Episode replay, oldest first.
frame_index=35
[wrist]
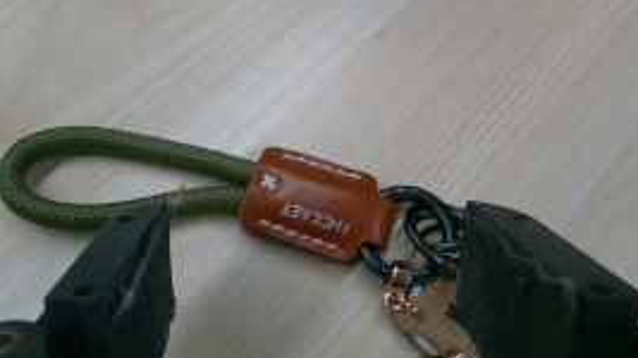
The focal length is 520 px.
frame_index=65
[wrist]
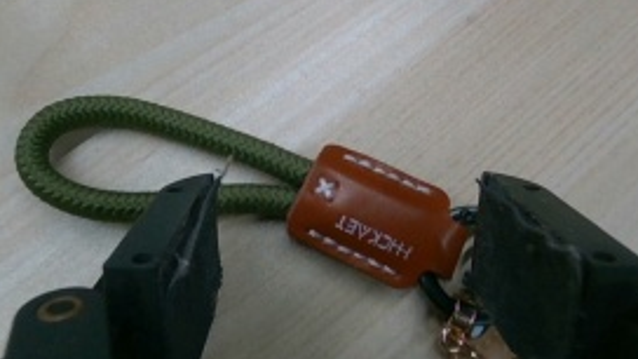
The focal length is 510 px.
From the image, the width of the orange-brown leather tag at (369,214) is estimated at 2 centimetres.
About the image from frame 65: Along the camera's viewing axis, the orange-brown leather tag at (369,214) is 11 centimetres out.
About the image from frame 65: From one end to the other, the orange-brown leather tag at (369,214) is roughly 4 centimetres.
